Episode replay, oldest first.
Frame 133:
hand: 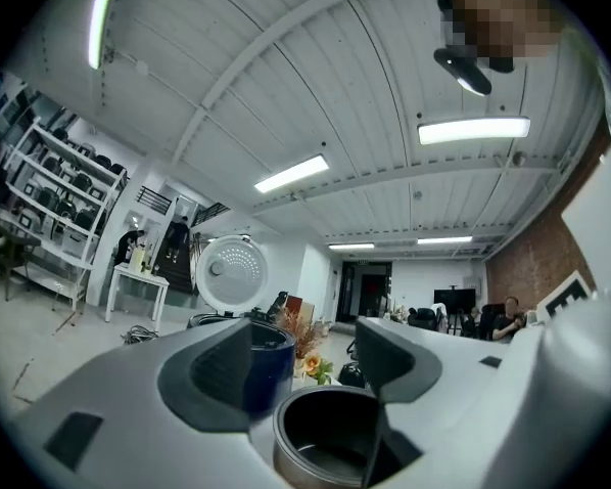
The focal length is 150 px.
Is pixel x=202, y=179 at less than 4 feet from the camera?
No
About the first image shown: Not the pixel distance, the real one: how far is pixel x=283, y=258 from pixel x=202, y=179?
Roughly 8.9 feet
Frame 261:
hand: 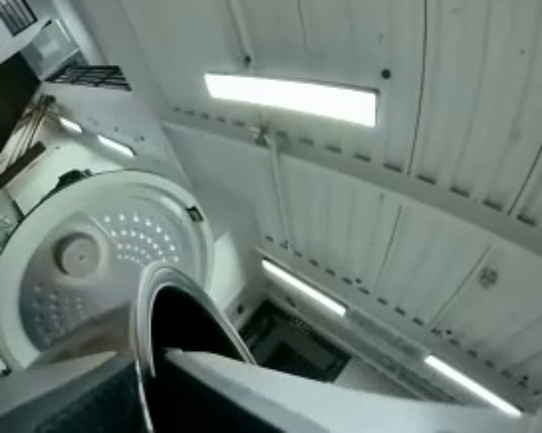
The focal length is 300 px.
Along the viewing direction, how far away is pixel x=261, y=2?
Roughly 5.9 feet
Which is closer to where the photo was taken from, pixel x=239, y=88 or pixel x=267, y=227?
Pixel x=239, y=88
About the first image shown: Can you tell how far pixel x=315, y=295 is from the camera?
Roughly 13.7 feet
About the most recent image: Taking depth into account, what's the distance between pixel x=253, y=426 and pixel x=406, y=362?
Roughly 15.4 feet
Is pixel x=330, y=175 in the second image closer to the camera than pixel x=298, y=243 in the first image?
Yes
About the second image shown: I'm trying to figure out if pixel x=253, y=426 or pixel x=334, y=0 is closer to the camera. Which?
Pixel x=253, y=426
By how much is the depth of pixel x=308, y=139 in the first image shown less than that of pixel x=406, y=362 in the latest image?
7.3 feet
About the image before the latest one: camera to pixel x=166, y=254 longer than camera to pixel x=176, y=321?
Yes
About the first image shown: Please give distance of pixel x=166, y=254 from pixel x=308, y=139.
Roughly 18.1 feet
